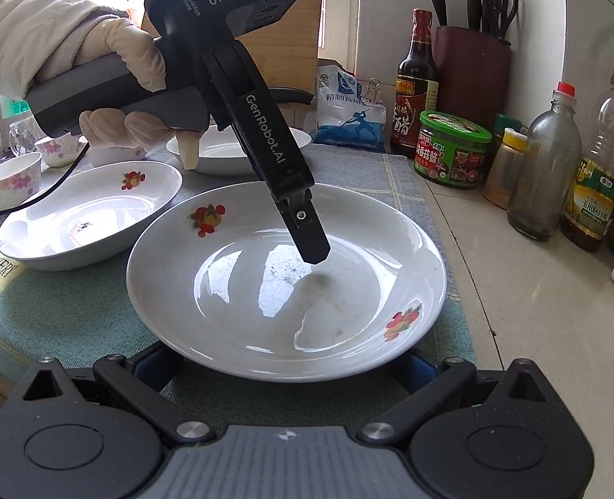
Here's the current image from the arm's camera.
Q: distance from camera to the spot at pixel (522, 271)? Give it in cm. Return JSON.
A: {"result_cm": 23.9}
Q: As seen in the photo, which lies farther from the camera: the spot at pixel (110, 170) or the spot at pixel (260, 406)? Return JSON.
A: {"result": "spot at pixel (110, 170)"}
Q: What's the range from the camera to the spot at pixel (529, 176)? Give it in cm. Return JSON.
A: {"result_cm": 27.3}
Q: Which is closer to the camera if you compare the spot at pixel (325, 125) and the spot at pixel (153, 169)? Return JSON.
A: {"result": "spot at pixel (153, 169)"}
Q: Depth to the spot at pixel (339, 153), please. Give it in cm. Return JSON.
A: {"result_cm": 44.7}
